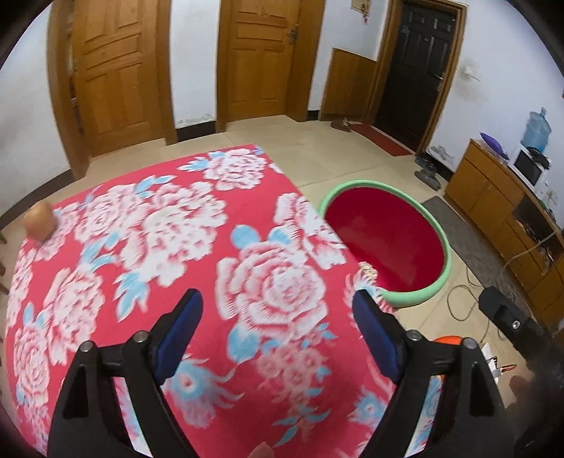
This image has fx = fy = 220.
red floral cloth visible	true
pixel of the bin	x=388, y=233
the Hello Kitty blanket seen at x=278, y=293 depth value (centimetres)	not in view
